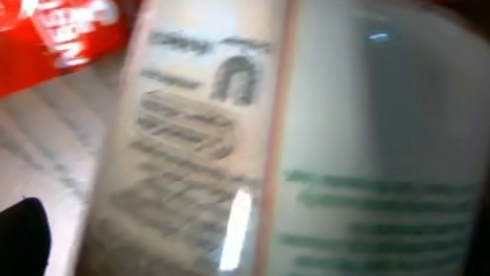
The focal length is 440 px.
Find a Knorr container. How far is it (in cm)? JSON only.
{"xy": [295, 160], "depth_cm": 5.4}
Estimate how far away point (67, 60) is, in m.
0.102
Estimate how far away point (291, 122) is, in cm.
5.5
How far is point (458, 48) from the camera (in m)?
0.062
